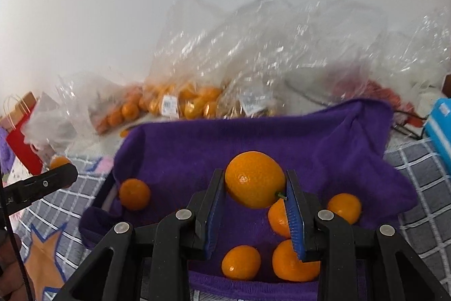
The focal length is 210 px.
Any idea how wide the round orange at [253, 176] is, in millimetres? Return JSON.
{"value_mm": 31}
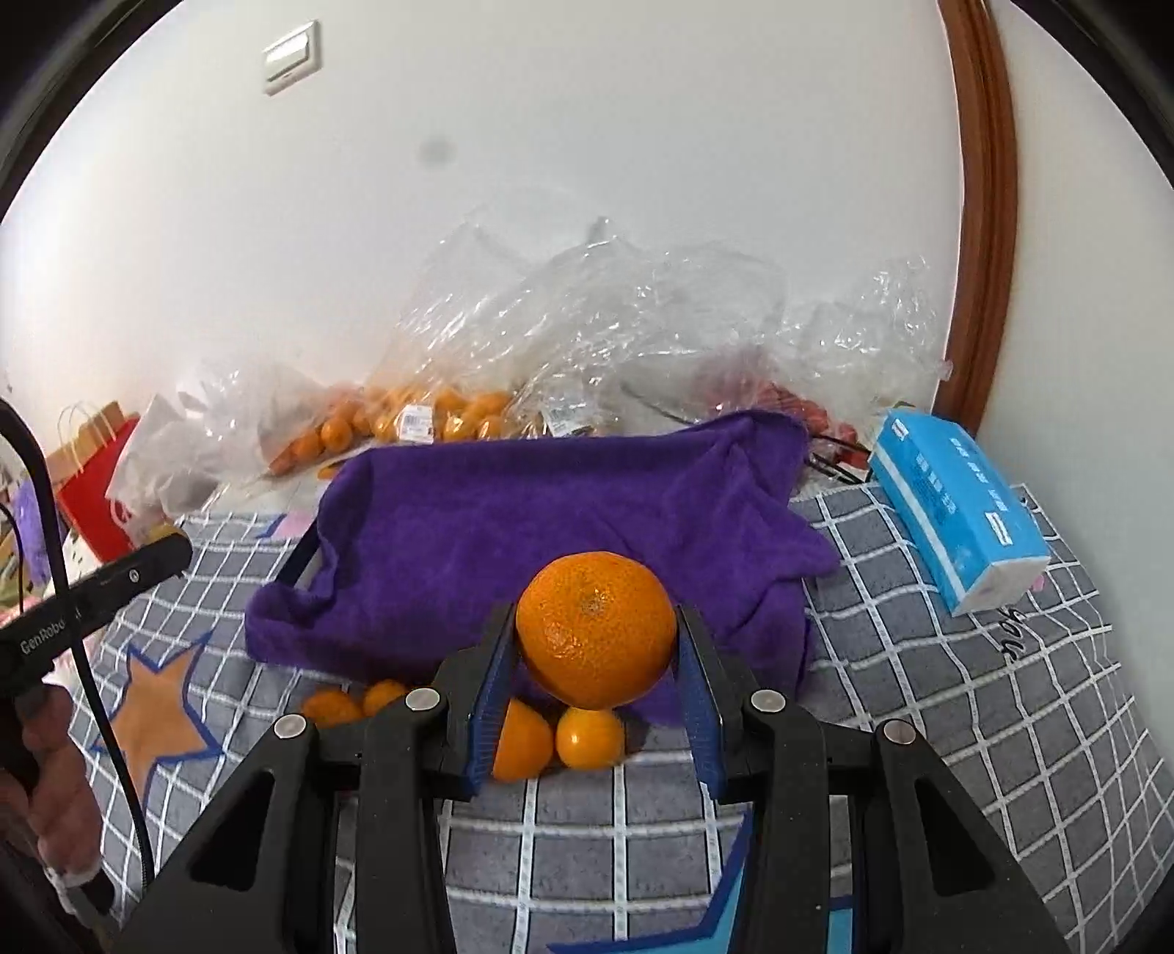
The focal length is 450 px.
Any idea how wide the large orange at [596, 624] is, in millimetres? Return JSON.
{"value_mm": 37}
